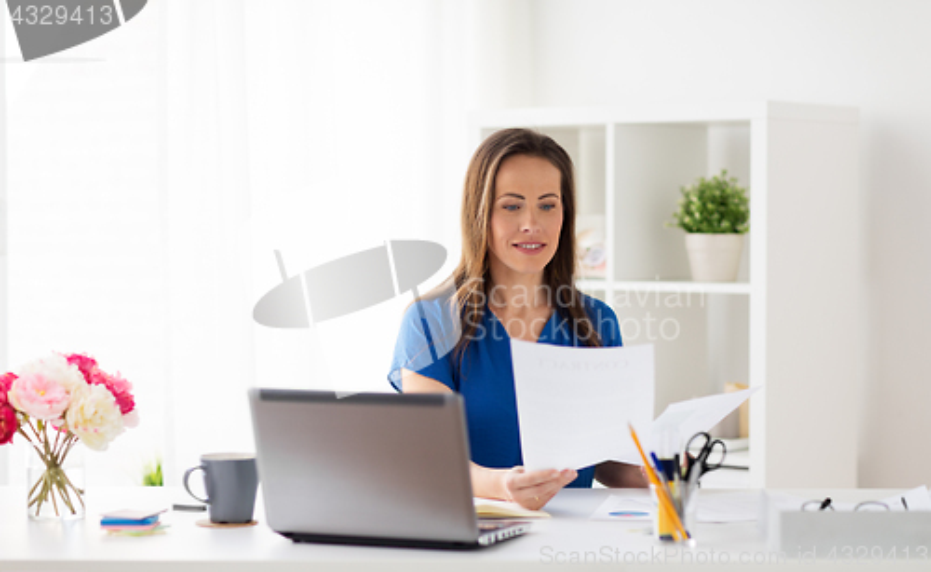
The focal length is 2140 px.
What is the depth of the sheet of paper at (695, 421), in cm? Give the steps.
Opposite edges: (648, 443), (759, 387)
Real size ≈ 19.0 cm
Size in the image = √((759 - 648)² + (443 - 387)²) = 124 px
Depth = focal length × real size / size in the image = 2140 × 19.0 / 124 = 327.9 cm
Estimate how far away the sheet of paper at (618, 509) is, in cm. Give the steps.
Opposite edges: (594, 511), (654, 512)
Real size ≈ 9.3 cm
Size in the image = √((654 - 594)² + (512 - 511)²) = 60 px
Depth = focal length × real size / size in the image = 2140 × 9.3 / 60 = 331.7 cm
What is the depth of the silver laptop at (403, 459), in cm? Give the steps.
Opposite edges: (264, 517), (523, 524)
Real size ≈ 36.8 cm
Size in the image = √((523 - 264)² + (524 - 517)²) = 259 px
Depth = focal length × real size / size in the image = 2140 × 36.8 / 259 = 304.1 cm
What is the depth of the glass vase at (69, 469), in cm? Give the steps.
Opposite edges: (77, 446), (76, 519)
Real size ≈ 11.2 cm
Size in the image = √((77 - 76)² + (519 - 446)²) = 73 px
Depth = focal length × real size / size in the image = 2140 × 11.2 / 73 = 328.3 cm
